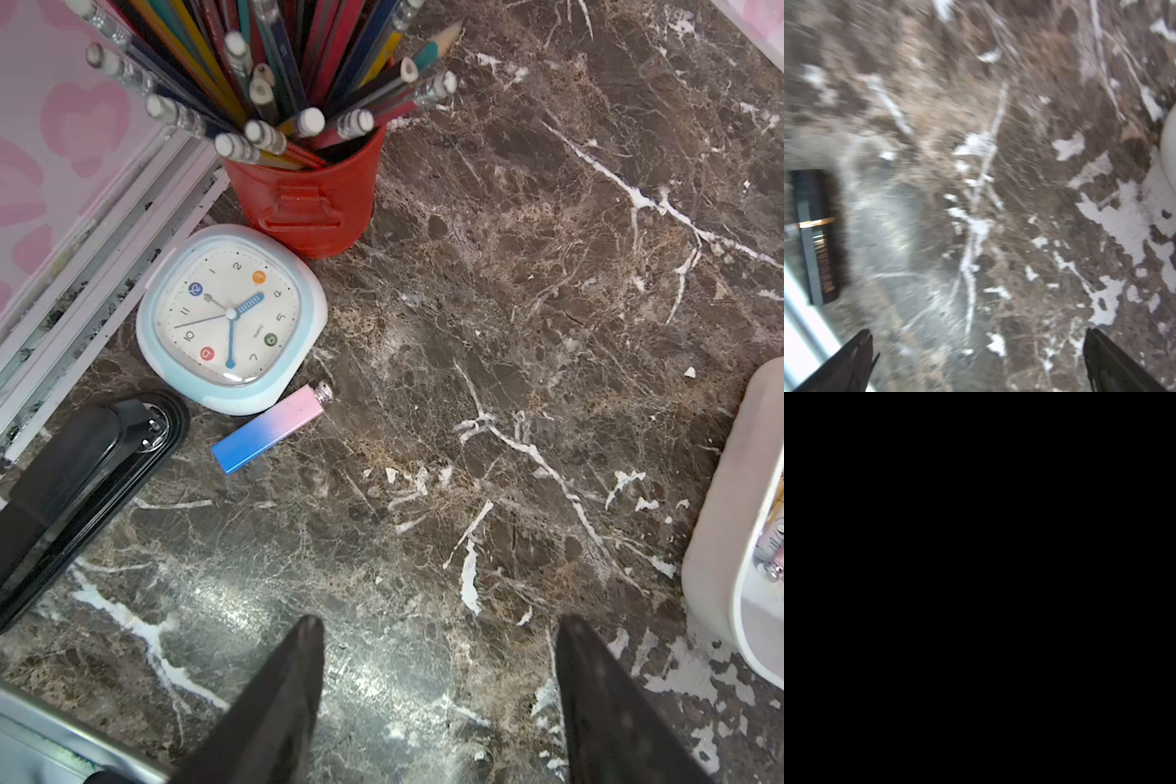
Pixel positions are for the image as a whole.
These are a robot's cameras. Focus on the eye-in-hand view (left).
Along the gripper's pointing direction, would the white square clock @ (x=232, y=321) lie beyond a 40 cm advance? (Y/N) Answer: N
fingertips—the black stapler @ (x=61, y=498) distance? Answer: 22.8 cm
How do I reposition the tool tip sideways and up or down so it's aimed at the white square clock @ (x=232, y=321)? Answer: 12.4 cm left and 0.1 cm up
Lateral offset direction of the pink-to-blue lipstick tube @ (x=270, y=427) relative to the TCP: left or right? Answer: left
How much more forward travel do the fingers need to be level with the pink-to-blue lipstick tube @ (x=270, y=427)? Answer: 17.6 cm
